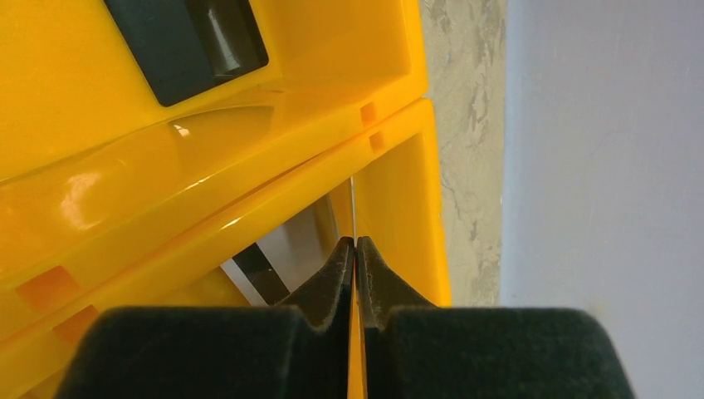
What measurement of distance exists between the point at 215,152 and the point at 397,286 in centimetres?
5.8

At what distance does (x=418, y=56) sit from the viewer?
126mm

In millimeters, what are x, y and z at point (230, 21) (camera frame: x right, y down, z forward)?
(-53, -76, 147)

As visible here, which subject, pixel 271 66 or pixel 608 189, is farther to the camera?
pixel 608 189

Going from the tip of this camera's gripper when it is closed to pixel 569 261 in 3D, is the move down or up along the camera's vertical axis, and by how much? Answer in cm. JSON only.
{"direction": "down", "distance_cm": 5.2}

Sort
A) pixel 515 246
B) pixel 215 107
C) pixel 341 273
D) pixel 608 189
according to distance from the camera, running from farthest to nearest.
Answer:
1. pixel 515 246
2. pixel 608 189
3. pixel 215 107
4. pixel 341 273

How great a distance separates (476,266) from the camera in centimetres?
40.6

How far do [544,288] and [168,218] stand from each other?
49.5cm

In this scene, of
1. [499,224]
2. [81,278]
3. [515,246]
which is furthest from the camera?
[515,246]

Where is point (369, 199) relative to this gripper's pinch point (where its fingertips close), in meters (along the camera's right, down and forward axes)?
(0.007, -0.018, 0.018)

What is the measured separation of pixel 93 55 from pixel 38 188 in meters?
0.05

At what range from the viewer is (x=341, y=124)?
104mm

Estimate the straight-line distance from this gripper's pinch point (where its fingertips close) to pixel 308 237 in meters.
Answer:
0.06

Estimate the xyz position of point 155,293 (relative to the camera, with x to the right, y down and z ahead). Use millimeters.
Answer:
(-43, 19, 77)

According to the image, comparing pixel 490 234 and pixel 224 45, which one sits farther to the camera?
pixel 490 234

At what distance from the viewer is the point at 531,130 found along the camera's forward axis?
1.297 feet

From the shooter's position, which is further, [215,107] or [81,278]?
[215,107]

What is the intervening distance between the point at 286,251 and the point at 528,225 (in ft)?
1.17

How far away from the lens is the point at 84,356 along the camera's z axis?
0.102 feet

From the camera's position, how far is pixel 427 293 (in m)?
0.18

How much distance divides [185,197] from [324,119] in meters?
0.04

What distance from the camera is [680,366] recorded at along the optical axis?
393 millimetres

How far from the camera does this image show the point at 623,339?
1.393ft

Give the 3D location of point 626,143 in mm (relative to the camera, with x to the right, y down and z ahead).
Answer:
(255, -59, 340)

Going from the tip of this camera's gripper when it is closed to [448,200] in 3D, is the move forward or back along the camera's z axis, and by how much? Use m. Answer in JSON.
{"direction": "forward", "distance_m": 0.178}

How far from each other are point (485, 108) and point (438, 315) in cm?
34.3

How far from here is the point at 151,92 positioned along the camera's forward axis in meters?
0.13
